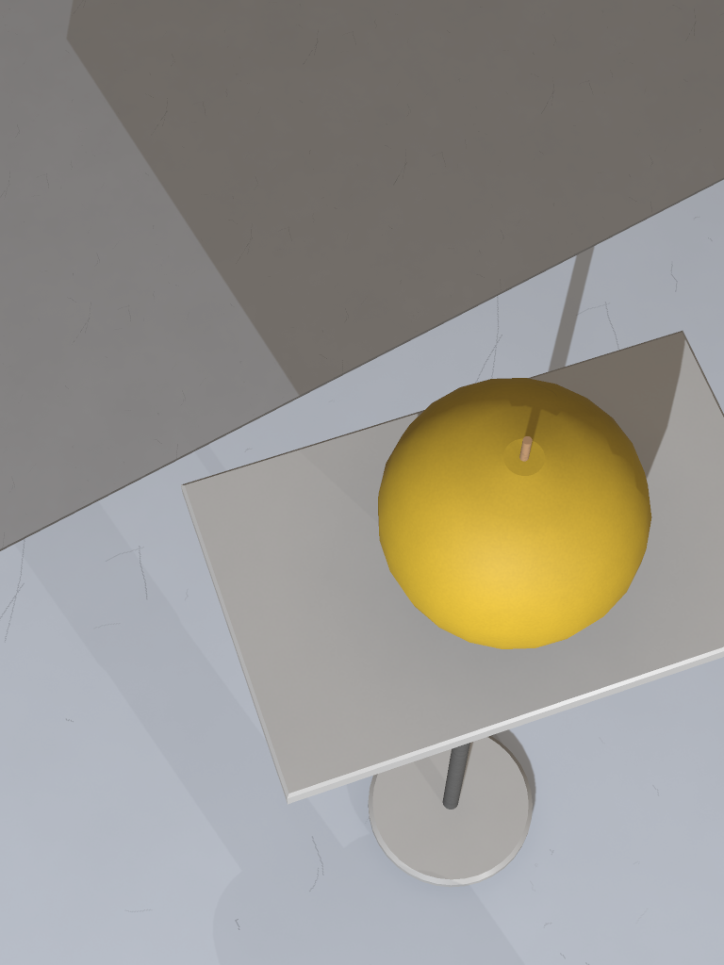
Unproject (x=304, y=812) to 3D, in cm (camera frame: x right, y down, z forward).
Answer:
(-2.6, 15.1, 82.4)

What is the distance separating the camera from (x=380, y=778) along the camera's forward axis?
0.823m

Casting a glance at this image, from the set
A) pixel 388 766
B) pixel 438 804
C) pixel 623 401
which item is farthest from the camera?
pixel 438 804

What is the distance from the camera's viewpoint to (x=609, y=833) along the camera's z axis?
2.692 feet

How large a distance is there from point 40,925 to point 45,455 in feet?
3.104

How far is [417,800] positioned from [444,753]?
26mm

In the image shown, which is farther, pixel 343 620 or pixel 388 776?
pixel 388 776

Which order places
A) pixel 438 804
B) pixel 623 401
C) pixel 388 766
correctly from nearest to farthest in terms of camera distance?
pixel 388 766
pixel 623 401
pixel 438 804

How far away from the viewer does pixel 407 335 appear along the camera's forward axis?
5.792 ft

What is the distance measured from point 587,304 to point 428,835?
0.297 meters

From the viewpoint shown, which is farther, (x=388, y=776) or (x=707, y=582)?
(x=388, y=776)

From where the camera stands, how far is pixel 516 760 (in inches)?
32.59

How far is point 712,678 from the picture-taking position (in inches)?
33.57

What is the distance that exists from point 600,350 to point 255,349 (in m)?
0.862

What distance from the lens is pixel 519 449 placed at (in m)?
0.490

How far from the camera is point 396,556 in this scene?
0.507 m

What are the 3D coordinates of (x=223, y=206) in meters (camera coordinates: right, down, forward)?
(-0.140, -0.280, 1.830)

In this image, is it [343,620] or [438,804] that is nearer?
[343,620]

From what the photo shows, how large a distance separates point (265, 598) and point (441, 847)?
0.975ft

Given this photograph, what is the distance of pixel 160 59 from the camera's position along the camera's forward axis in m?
1.910

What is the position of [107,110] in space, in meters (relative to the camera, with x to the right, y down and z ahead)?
(-0.266, -0.389, 1.881)

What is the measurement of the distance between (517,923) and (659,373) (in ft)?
1.050

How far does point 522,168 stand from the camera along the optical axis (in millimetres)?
1852
